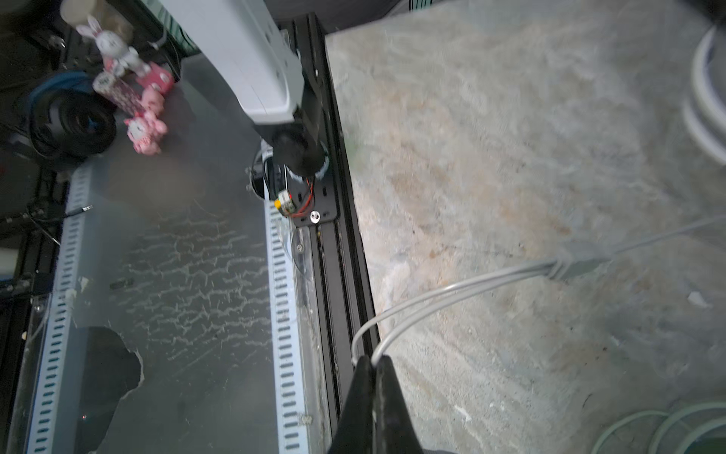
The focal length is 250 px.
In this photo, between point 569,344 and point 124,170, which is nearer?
point 569,344

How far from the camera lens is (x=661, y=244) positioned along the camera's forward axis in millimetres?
337

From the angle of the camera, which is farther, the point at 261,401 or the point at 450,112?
the point at 450,112

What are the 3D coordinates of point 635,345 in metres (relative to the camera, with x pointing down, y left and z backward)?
(0.140, -0.319, -0.310)

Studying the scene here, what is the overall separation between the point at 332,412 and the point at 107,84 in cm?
61.1

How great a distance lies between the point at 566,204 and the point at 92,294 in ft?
2.43

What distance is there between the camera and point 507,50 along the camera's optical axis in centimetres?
44.3

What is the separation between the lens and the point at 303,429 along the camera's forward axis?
32.6cm

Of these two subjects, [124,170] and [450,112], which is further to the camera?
[124,170]

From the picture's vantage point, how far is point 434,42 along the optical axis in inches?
18.37

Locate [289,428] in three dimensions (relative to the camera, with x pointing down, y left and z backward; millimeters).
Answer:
(248, 109, -328)

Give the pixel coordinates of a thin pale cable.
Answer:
(452, 288)

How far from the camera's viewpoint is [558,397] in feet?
1.01

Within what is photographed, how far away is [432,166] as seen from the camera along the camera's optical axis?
0.40 m

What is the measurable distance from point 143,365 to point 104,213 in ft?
0.86

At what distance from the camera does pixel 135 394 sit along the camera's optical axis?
363 mm

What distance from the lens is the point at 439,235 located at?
14.75 inches

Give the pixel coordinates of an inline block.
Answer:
(581, 261)

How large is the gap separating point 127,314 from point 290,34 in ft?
1.79
